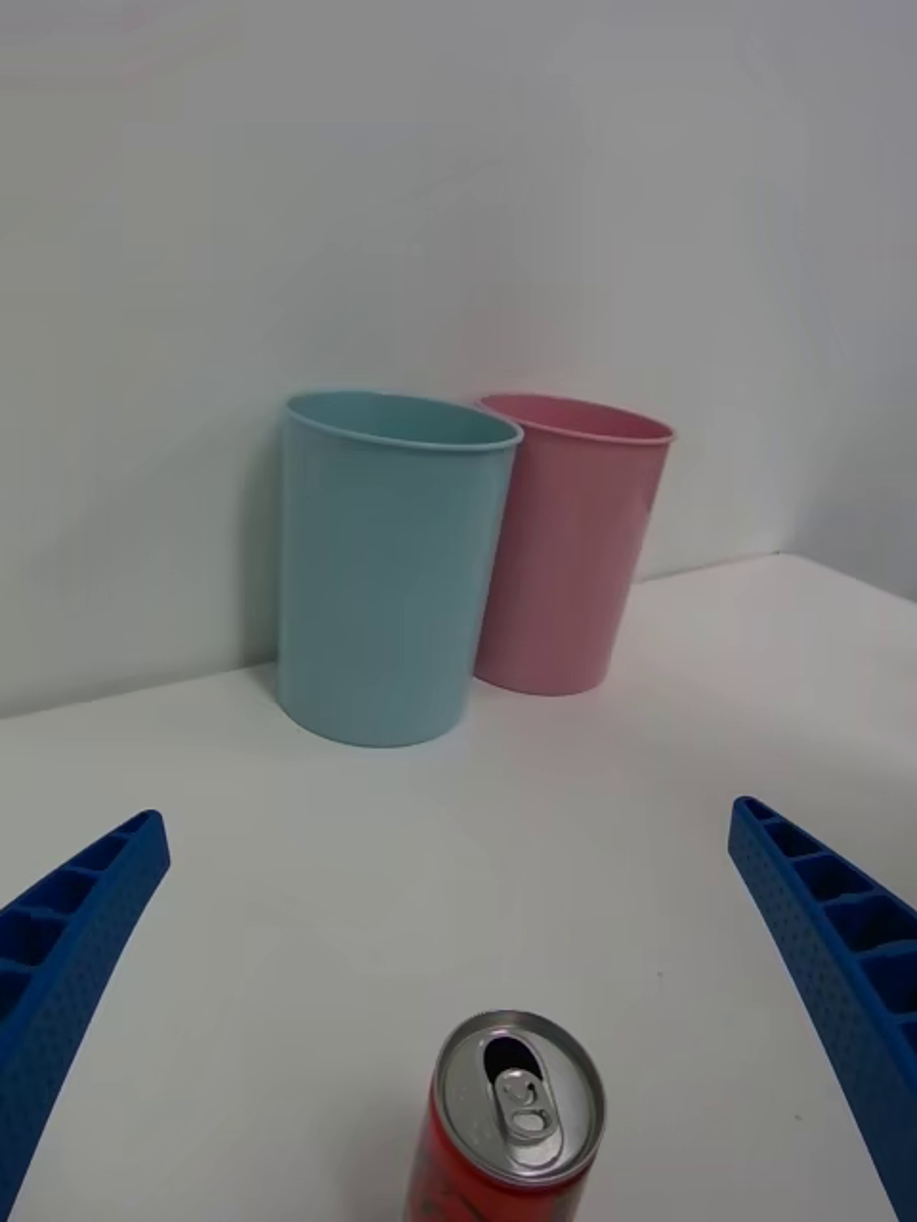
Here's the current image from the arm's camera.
(1) Is the light blue bin at column 390, row 537 too big across to fit between gripper fingers set to 190 mm?
Solution: no
(2) Relative to the pink bin at column 581, row 499, is the can at column 505, row 1114 closer to or farther from the camera?
Solution: closer
(3) With the pink bin at column 581, row 499 as the goal, is the required motion of the light blue bin at column 390, row 537 to the left or to the right in the image?
Solution: right
(4) Depth check: is the light blue bin at column 390, row 537 closer to or farther from the camera than the can at column 505, row 1114 is? Answer closer or farther.
Solution: farther
